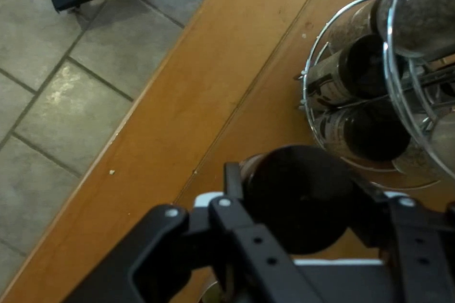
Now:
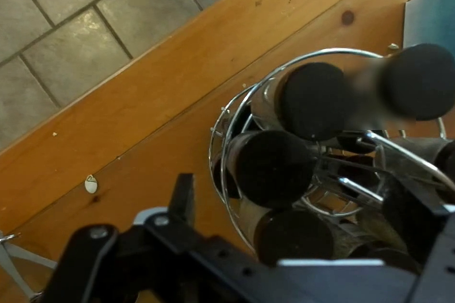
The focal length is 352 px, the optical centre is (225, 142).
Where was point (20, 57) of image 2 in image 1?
[14, 136]
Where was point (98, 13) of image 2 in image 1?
[75, 63]
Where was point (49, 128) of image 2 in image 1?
[103, 168]
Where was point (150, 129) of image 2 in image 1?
[218, 125]
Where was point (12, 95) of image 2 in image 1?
[19, 176]
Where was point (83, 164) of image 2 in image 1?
[157, 194]
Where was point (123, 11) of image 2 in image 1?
[99, 52]
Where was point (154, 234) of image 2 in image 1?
on the gripper
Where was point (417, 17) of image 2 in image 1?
out of view
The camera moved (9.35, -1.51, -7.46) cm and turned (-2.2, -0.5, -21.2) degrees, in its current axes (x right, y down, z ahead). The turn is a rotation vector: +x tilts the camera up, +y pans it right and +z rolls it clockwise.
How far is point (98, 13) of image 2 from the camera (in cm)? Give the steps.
In image 1: (75, 63)
Lens distortion: small
Without the rotation = (75, 63) rotated by (2.2, 0.5, 21.2) degrees = (118, 0)
Disparity in x = 118 - 98 = 20 px
Pixels from centre = 118 - 225 = -107 px
Depth = (focal length × move right - pixels from centre × move ahead) / disparity = (352 × 9.35 - (-107) × (-7.46)) / 20 = (3291.2 - 798.22) / 20 = 2492.98 / 20 = 124.6 cm
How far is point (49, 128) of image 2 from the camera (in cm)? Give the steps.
In image 1: (103, 168)
Lens distortion: small
Without the rotation = (103, 168) rotated by (2.2, 0.5, 21.2) degrees = (108, 110)
Disparity in x = 108 - 49 = 59 px
Pixels from centre = 108 - 225 = -117 px
Depth = (focal length × move right - pixels from centre × move ahead) / disparity = (352 × 9.35 - (-117) × (-7.46)) / 59 = (3291.2 - 872.82) / 59 = 2418.38 / 59 = 41.0 cm
